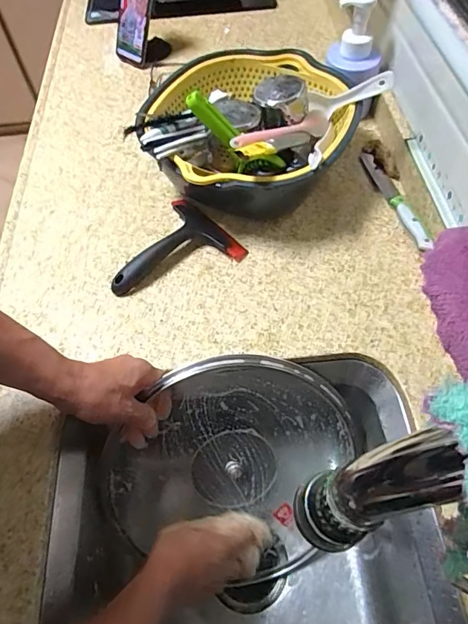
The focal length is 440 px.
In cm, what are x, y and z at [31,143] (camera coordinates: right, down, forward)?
(-34.1, -28.4, 73.9)

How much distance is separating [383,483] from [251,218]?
51.1 centimetres

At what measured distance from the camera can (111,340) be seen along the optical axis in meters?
0.530

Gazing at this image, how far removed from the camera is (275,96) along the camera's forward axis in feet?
1.900

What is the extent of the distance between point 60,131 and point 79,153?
0.070m

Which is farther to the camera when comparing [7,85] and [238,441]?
[7,85]

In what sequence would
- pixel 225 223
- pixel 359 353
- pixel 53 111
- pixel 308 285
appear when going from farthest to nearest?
pixel 53 111, pixel 225 223, pixel 308 285, pixel 359 353

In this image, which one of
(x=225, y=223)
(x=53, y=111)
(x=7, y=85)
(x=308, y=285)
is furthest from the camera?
(x=7, y=85)

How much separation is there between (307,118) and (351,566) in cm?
60.8

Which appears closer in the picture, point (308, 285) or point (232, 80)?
point (308, 285)

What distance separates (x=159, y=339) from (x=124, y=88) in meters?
0.548

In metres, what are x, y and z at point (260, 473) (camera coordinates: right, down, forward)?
(0.034, 0.208, 0.566)

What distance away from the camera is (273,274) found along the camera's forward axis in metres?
0.571

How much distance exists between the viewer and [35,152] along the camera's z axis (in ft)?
2.379

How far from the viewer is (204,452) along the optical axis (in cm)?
54.7

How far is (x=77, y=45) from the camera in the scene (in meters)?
0.918

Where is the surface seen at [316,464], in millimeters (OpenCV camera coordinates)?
(107, 198, 568)

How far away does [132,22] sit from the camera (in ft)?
2.690

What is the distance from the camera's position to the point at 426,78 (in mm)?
612

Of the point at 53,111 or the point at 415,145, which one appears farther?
the point at 53,111

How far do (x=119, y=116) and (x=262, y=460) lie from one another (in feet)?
2.040

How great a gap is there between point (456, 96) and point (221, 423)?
1.617 ft

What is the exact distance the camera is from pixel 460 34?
0.525m
